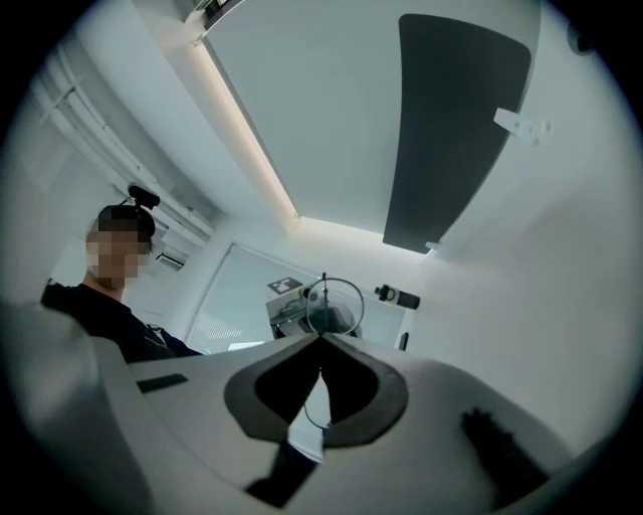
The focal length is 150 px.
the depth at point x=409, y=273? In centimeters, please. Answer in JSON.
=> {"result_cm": 87}
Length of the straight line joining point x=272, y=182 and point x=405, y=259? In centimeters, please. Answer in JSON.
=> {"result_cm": 98}
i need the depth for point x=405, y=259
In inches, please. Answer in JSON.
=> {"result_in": 36}
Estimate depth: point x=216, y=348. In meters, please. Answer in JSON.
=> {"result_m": 1.06}
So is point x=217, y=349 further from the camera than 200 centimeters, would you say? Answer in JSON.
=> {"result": false}
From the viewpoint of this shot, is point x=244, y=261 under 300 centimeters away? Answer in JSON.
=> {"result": true}
